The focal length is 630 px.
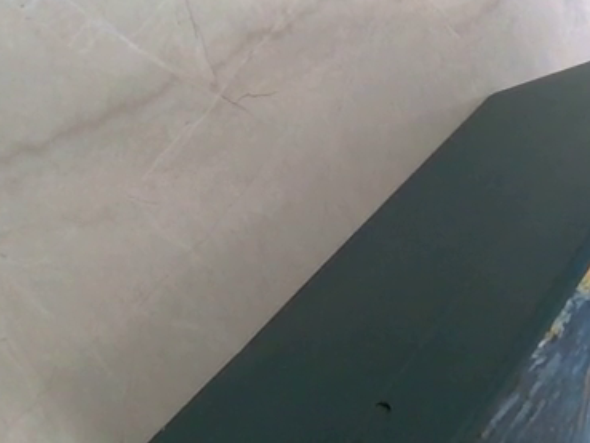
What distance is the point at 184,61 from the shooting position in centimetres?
14.1

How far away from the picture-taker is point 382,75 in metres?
0.172

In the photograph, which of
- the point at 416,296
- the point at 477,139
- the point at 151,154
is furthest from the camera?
the point at 477,139

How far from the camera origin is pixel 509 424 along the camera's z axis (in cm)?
7.6

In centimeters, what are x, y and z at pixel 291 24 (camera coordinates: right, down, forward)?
(-0.1, -4.7, 15.7)

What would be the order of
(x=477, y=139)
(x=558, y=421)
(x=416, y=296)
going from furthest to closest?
1. (x=477, y=139)
2. (x=416, y=296)
3. (x=558, y=421)

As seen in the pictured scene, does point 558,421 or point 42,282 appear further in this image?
point 42,282

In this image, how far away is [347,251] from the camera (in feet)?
0.493

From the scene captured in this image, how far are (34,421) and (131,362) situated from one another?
2.1 centimetres

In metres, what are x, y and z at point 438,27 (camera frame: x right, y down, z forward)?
(0.042, -0.056, 0.186)

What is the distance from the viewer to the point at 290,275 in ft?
0.488

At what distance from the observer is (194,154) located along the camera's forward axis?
13.9 centimetres

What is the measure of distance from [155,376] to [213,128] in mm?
55

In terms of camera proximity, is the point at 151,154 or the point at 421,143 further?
the point at 421,143

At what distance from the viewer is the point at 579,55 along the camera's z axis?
0.225m

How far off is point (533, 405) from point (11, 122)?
10.2cm

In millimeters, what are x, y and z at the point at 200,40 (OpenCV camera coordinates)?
(-21, -40, 143)

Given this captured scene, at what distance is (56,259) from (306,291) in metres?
0.054

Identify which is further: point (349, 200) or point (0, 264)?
point (349, 200)

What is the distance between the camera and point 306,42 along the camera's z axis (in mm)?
159

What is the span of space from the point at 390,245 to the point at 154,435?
0.063m

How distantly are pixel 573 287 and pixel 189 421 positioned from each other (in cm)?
7.6

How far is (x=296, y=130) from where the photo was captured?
0.155m
